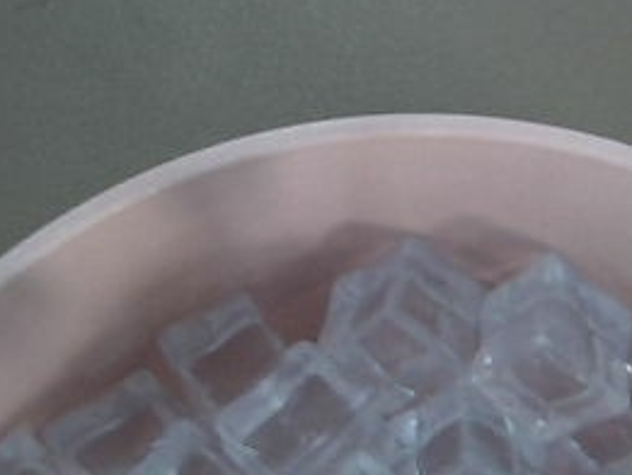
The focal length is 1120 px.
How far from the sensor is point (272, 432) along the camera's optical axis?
0.652 feet

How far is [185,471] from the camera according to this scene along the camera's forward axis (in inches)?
7.79

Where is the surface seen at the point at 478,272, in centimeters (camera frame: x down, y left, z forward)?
(0.6, -2.9, 20.3)

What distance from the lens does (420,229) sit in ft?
0.65

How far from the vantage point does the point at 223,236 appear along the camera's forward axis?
0.19 m

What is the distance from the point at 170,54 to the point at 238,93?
0.066 feet

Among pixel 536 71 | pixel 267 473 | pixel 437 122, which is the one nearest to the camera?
pixel 437 122

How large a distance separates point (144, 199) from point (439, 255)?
60 millimetres

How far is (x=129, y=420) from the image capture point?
0.681ft

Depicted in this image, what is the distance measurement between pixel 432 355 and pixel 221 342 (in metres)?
0.04

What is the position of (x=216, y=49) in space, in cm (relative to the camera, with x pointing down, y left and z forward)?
(-4.7, 2.5, 28.2)

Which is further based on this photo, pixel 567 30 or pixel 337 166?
pixel 567 30

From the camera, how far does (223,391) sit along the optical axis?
205 mm

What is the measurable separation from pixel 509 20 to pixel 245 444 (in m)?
0.14

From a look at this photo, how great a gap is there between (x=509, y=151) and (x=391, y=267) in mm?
38

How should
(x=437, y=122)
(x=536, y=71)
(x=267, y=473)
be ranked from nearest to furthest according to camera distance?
(x=437, y=122) < (x=267, y=473) < (x=536, y=71)

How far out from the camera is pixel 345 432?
0.650ft

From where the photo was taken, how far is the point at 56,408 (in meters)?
0.21

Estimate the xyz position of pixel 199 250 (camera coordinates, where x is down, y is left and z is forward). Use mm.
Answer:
(2, 20, 191)

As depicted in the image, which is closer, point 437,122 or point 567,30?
point 437,122

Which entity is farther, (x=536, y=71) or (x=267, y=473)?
(x=536, y=71)

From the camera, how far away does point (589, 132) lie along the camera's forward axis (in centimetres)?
27.8

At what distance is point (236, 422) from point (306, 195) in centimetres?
4.4
